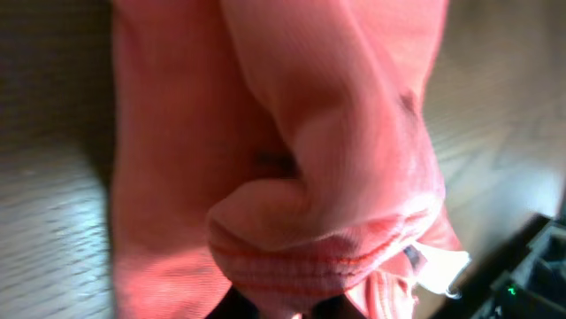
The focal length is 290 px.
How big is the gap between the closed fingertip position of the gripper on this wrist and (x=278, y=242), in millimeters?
18

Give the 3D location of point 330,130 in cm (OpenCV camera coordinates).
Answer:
(1.3, -0.9, 8.6)

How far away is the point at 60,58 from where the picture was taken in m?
0.09

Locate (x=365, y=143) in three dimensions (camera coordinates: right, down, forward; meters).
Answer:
(0.024, -0.005, 0.085)

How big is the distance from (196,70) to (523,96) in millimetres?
359

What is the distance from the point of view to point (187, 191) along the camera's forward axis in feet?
0.39

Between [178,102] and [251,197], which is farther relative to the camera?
[178,102]

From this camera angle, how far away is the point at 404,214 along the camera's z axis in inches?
3.67

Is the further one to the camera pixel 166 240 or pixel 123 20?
pixel 166 240

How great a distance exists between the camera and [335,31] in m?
0.09

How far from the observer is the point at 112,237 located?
0.12 m

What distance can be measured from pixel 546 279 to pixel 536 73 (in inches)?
12.26

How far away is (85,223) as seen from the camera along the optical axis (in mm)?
111

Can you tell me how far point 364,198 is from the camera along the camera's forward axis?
8.3 centimetres

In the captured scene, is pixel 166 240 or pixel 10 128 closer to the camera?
pixel 10 128

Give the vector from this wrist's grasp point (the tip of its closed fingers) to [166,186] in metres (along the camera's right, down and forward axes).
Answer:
(-0.047, -0.023, 0.022)

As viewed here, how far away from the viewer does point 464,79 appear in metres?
0.23

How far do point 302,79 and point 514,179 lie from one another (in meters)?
0.41

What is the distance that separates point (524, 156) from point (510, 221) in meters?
0.11

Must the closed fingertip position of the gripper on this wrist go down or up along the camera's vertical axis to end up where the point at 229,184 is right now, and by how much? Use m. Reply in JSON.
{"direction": "up", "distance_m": 0.023}

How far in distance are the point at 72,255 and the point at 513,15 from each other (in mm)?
352

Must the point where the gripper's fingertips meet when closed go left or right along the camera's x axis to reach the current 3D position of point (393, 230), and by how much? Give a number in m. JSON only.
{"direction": "right", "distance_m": 0.036}

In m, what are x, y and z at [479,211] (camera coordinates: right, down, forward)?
(0.229, 0.060, 0.334)

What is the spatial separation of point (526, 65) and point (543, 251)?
1.097 feet

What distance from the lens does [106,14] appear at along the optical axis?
9.6 cm
